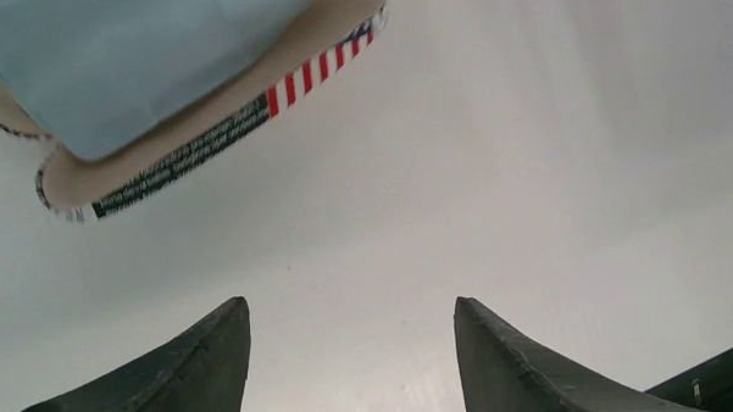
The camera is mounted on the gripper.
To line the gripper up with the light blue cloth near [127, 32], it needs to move 0.090 meters to the left.
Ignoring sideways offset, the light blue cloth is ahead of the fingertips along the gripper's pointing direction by 0.120 meters.
